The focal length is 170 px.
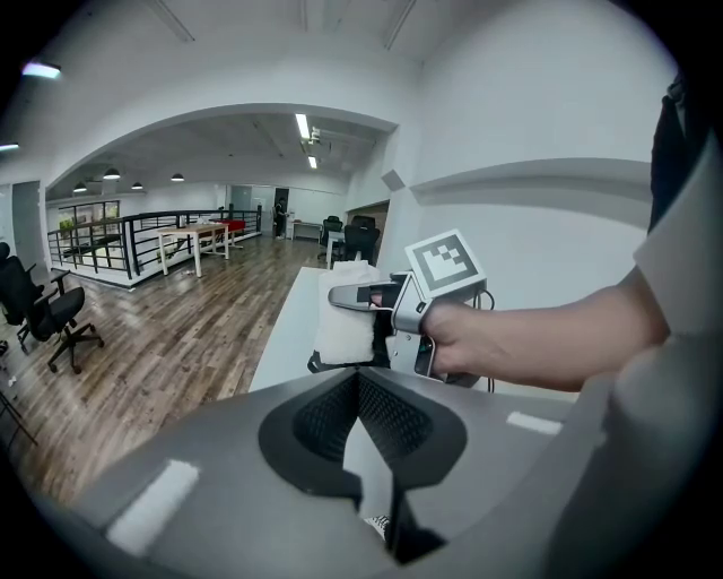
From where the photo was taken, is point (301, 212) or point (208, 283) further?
point (301, 212)

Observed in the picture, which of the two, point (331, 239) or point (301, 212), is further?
point (301, 212)

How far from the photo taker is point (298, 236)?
5.714m

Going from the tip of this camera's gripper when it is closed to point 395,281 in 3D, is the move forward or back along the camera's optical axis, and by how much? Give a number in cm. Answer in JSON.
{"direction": "forward", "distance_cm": 7.4}

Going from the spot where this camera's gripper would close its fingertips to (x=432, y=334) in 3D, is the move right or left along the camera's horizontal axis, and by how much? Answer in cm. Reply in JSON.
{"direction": "right", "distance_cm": 6.6}

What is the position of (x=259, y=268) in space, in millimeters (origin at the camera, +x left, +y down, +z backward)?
(1788, -332, -2868)

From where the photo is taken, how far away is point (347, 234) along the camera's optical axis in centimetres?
233.9

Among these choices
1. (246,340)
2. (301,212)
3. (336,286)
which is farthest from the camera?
(301,212)

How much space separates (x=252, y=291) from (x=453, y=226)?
2.368 m

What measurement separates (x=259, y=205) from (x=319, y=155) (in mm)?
2533

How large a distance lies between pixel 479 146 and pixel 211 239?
4787 millimetres

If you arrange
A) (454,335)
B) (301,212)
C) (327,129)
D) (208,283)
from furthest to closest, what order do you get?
(301,212) > (327,129) > (208,283) > (454,335)

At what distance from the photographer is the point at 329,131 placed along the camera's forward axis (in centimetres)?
257.6

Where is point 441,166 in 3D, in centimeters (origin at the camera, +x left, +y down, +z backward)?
(-60.7, -86.7, -101.1)

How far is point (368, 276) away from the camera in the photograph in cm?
24.4

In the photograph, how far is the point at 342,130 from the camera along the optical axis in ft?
9.212

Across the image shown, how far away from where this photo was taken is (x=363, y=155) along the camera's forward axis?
404.4 centimetres

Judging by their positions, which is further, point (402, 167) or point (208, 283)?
point (208, 283)

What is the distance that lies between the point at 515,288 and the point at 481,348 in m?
0.840

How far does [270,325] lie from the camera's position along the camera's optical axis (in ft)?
5.061

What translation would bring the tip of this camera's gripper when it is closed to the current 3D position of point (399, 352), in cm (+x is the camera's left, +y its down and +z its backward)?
(-3.7, 1.6, -6.2)

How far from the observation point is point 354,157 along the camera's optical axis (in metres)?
4.441

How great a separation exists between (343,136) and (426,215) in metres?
2.782

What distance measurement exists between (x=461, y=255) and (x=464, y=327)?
2.79 inches

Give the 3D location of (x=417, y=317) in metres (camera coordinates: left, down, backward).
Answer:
(-0.056, 0.028, -0.153)

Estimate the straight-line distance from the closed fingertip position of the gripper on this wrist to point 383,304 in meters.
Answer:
0.091

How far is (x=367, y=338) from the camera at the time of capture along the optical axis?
8.48 inches
